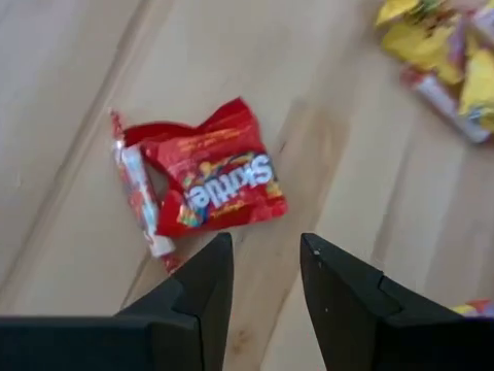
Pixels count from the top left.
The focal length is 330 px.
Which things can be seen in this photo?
There is a red Skittles packet, thin red-and-white wrapped sticks, some yellow wrapped items, a wooden surface and a black gripper.
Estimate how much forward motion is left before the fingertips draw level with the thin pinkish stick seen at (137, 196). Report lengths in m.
0.058 m.
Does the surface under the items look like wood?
Yes, it does.
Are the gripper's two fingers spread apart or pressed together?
The two fingers are spread apart.
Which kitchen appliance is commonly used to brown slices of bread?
A toaster
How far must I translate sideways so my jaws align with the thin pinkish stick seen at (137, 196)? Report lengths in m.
Left: 0.060 m.
